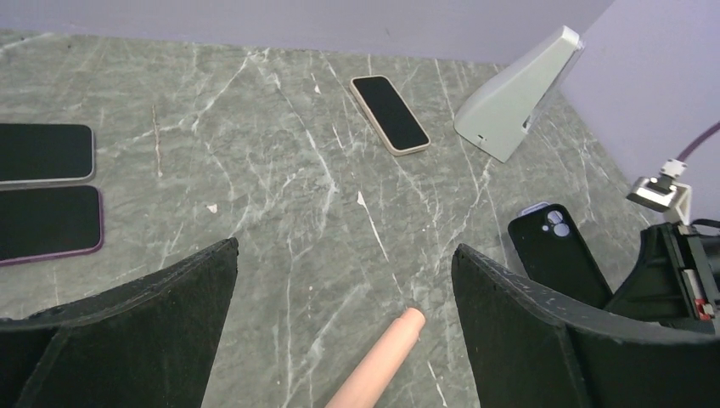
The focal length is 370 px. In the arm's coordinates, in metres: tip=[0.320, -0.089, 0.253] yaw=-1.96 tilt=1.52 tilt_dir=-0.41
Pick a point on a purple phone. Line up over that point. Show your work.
Purple phone: at (51, 217)
Spot straight below the gripper: (265, 370)
Gap right in the image ≈ -0.212 m
Gap up in the image ≈ 0.109 m
Image right, in the arm's axes = (cos(yaw), sin(yaw)) = (cos(-1.96), sin(-1.96)) = (-0.379, -0.925)
Image up, in the arm's axes = (-sin(yaw), cos(yaw)) = (0.925, -0.379)
Move = gap right × image right + gap up × image up = -0.212 × (-0.379, -0.925) + 0.109 × (0.925, -0.379) = (0.181, 0.155) m
New position = tip + move = (0.320, -0.089) + (0.181, 0.155) = (0.501, 0.066) m
Distance to move = √(0.181² + 0.155²) = 0.238 m
Lined up to begin with (within 0.02 m)? 0.238 ≥ 0.02, so no
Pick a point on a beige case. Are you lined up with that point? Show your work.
Beige case: at (421, 148)
Spot straight below the gripper: (265, 370)
Gap right in the image ≈ 0.178 m
Gap up in the image ≈ 0.322 m
Image right, in the arm's axes = (cos(yaw), sin(yaw)) = (cos(-1.96), sin(-1.96)) = (-0.379, -0.925)
Image up, in the arm's axes = (-sin(yaw), cos(yaw)) = (0.925, -0.379)
Move = gap right × image right + gap up × image up = 0.178 × (-0.379, -0.925) + 0.322 × (0.925, -0.379) = (0.230, -0.287) m
New position = tip + move = (0.320, -0.089) + (0.230, -0.287) = (0.550, -0.376) m
Distance to move = √(0.230² + (-0.287)²) = 0.368 m
Lined up (within 0.02 m)? 0.368 ≥ 0.02, so no
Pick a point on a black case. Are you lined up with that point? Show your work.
Black case: at (556, 257)
Spot straight below the gripper: (265, 370)
Gap right in the image ≈ 0.326 m
Gap up in the image ≈ 0.144 m
Image right, in the arm's axes = (cos(yaw), sin(yaw)) = (cos(-1.96), sin(-1.96)) = (-0.379, -0.925)
Image up, in the arm's axes = (-sin(yaw), cos(yaw)) = (0.925, -0.379)
Move = gap right × image right + gap up × image up = 0.326 × (-0.379, -0.925) + 0.144 × (0.925, -0.379) = (0.010, -0.356) m
New position = tip + move = (0.320, -0.089) + (0.010, -0.356) = (0.330, -0.445) m
Distance to move = √(0.010² + (-0.356)²) = 0.356 m
Lined up (within 0.02 m)? 0.356 ≥ 0.02, so no
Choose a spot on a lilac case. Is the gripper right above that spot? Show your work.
Lilac case: at (86, 251)
Spot straight below the gripper: (265, 370)
Gap right in the image ≈ -0.175 m
Gap up in the image ≈ 0.083 m
Image right, in the arm's axes = (cos(yaw), sin(yaw)) = (cos(-1.96), sin(-1.96)) = (-0.379, -0.925)
Image up, in the arm's axes = (-sin(yaw), cos(yaw)) = (0.925, -0.379)
Move = gap right × image right + gap up × image up = -0.175 × (-0.379, -0.925) + 0.083 × (0.925, -0.379) = (0.143, 0.130) m
New position = tip + move = (0.320, -0.089) + (0.143, 0.130) = (0.463, 0.041) m
Distance to move = √(0.143² + 0.130²) = 0.193 m
Lined up (within 0.02 m)? 0.193 ≥ 0.02, so no
